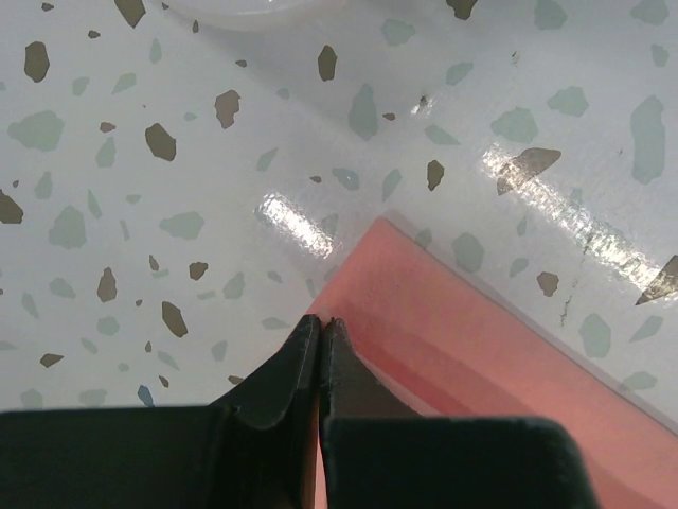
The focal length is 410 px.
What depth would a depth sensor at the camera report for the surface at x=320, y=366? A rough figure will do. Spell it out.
ten centimetres
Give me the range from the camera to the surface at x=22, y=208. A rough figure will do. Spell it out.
twenty-three centimetres
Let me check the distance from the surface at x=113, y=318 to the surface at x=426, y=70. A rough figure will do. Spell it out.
twenty-one centimetres
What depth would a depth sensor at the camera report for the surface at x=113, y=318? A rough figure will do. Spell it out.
twenty-three centimetres
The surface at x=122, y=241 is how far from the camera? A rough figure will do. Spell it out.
twenty-two centimetres
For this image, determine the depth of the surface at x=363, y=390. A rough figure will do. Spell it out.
eight centimetres
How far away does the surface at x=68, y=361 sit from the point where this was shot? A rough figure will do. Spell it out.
twenty-four centimetres
